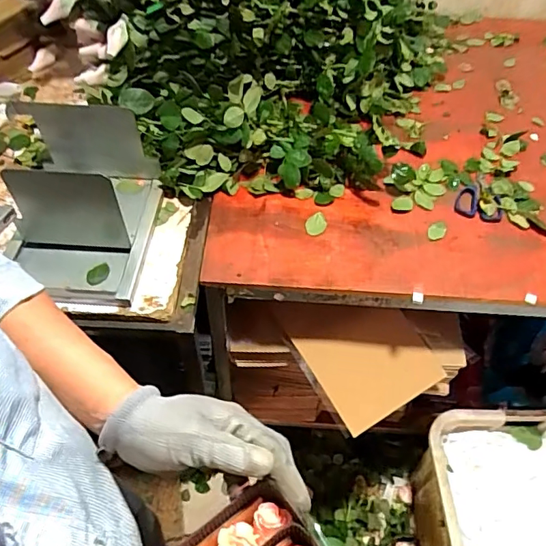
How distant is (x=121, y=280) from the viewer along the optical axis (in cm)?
74.5

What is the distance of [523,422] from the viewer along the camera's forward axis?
114.6cm

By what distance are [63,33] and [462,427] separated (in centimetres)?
132.3

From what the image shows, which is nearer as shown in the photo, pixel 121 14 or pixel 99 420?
pixel 99 420

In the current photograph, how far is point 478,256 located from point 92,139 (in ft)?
2.182

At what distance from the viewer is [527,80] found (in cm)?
116.2

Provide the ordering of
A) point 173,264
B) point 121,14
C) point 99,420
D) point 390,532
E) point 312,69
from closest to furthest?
point 99,420 → point 173,264 → point 121,14 → point 312,69 → point 390,532

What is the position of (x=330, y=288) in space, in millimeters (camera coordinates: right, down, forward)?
(90, 24, 763)

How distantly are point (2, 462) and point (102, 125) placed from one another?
623mm

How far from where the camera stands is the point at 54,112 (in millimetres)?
767

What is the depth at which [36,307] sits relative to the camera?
1.329ft

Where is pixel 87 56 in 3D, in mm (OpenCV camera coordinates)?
(-365, -426, 954)

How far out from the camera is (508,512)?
1073mm

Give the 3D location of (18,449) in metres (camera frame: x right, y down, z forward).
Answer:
(-0.157, 0.109, 0.298)

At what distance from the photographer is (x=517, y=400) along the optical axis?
1226mm

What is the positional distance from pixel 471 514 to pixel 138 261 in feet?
2.941

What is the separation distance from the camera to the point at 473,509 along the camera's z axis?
107.6 centimetres

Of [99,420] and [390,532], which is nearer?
[99,420]

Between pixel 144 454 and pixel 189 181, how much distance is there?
593 millimetres

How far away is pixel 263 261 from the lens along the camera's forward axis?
0.787m

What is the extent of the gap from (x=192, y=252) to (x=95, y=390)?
43.3cm

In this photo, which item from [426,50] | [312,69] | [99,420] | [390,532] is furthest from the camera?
[390,532]

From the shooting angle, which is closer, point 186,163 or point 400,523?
point 186,163
